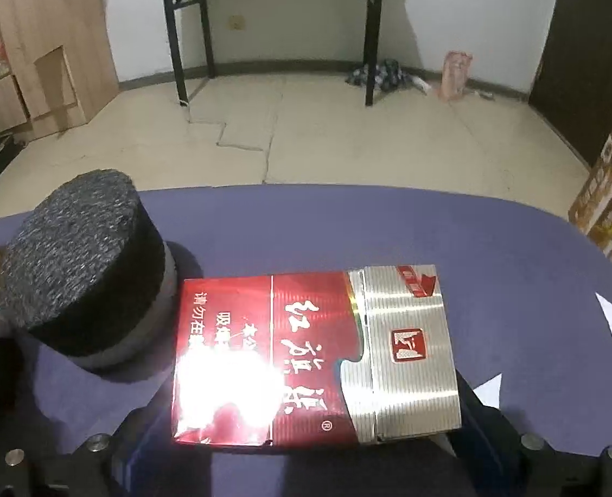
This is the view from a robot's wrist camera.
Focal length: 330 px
What is the distance between the camera and the point at column 400, row 7?
1345 mm
What is the distance between the camera and the point at column 116, row 59?
1468 mm
What is the distance between the camera and the point at column 479, row 472?
68 mm
